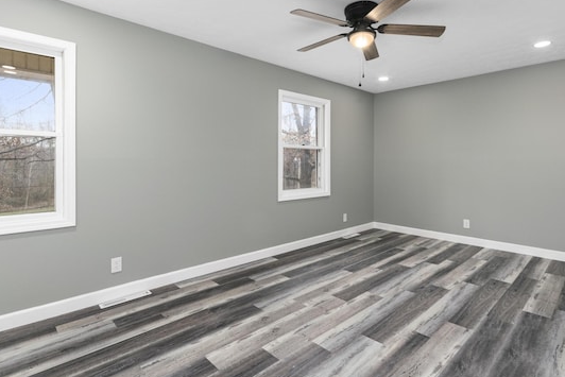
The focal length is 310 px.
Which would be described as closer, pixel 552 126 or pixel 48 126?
pixel 48 126

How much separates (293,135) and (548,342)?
3.54 meters

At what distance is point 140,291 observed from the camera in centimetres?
311

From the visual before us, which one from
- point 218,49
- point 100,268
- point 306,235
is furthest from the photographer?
point 306,235

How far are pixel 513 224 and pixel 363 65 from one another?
3.03 meters

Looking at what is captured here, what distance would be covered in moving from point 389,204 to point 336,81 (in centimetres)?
239

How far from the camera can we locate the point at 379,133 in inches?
220

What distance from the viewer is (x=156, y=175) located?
125 inches

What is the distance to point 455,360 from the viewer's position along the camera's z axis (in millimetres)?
1964

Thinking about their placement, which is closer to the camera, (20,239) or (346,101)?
(20,239)

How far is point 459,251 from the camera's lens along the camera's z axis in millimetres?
4232

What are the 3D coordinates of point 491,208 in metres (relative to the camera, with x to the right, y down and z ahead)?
(3.04, 0.29, 4.32)

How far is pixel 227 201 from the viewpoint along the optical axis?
147 inches

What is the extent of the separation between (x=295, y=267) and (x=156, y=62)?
2690 mm

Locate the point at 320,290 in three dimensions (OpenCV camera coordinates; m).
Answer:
(0.38, 1.00, 3.07)

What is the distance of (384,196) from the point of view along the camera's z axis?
559 cm

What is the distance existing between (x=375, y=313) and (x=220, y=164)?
7.43 ft

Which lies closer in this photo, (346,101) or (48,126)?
(48,126)

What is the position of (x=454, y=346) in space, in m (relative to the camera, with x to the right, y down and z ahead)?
(1.19, 1.09, 2.10)

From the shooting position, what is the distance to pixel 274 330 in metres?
2.39

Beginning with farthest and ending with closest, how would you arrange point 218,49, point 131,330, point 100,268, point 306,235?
point 306,235, point 218,49, point 100,268, point 131,330

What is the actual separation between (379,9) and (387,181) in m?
3.80

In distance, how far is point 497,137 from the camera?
4.19 meters
